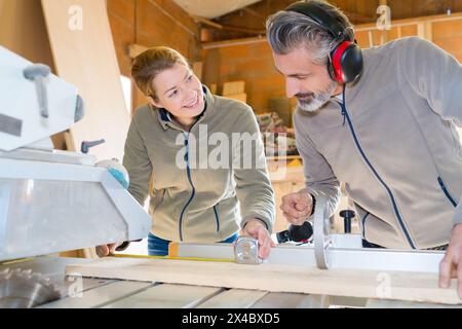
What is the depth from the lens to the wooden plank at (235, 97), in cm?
606.4
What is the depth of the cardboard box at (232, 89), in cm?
614.5
